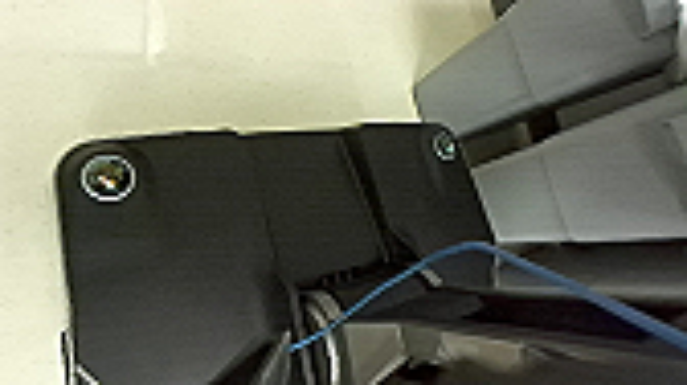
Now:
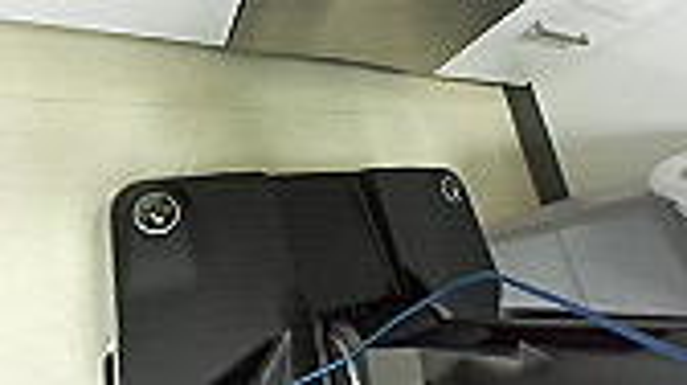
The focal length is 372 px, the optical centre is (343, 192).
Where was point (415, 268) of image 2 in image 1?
[404, 232]
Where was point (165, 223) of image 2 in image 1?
[119, 189]
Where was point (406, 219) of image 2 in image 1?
[395, 180]
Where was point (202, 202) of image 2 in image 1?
[162, 166]
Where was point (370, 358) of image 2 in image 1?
[349, 333]
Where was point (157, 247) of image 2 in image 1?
[110, 216]
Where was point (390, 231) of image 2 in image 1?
[377, 193]
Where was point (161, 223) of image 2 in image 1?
[113, 189]
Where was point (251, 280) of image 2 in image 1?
[221, 251]
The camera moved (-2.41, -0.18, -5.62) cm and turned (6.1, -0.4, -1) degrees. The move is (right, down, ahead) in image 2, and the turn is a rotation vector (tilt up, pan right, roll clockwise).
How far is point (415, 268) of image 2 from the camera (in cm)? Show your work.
Same point in image 1: (404, 232)
Lens distortion: small
Without the rotation = (404, 232) rotated by (-6.1, 0.4, 1) degrees = (407, 274)
Parallax in x = 407 - 415 = -8 px, too small to triangulate
Depth by eye ≈ 63.0 cm
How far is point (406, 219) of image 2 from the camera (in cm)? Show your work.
Same point in image 1: (395, 180)
Lens distortion: small
Without the rotation = (395, 180) rotated by (-6.1, 0.4, 1) degrees = (398, 221)
Parallax in x = 398 - 406 = -8 px, too small to triangulate
Depth by eye ≈ 67.1 cm
